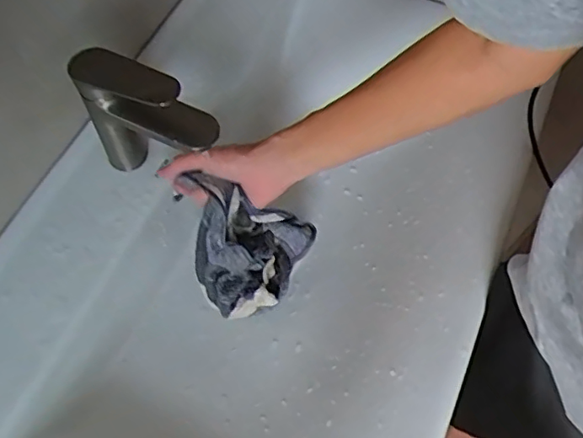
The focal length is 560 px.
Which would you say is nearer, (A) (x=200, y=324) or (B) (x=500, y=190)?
(B) (x=500, y=190)

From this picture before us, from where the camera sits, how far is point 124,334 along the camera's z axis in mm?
676

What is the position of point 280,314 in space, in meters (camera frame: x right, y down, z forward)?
(-0.013, 0.121, 0.707)

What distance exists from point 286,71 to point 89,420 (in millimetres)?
507

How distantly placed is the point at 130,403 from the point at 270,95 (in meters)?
0.436

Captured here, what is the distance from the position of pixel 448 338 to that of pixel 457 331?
1.2 cm

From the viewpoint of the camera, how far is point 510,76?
1.484 feet

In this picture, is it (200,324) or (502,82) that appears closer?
(502,82)

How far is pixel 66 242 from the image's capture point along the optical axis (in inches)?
24.27

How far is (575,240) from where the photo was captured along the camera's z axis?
46.0 centimetres

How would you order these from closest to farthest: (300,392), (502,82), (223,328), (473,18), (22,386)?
(473,18) → (502,82) → (22,386) → (300,392) → (223,328)

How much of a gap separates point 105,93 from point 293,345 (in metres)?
0.358

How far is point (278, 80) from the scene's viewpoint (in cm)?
78.2

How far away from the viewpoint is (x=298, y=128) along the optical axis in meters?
0.565

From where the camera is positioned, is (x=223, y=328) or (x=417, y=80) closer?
(x=417, y=80)

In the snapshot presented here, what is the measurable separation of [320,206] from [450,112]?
0.329m

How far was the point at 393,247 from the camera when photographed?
68.4 centimetres

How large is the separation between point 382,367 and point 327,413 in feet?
0.253

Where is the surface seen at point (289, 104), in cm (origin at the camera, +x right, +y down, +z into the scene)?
(-0.3, -16.6, 80.9)

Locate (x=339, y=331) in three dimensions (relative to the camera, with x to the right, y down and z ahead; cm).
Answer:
(5.7, 13.2, 65.5)

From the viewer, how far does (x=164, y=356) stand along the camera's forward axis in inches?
27.02

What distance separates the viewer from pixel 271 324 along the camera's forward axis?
70.4 centimetres

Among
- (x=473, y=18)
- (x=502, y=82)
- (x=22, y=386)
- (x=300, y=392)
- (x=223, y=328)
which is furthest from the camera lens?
(x=223, y=328)
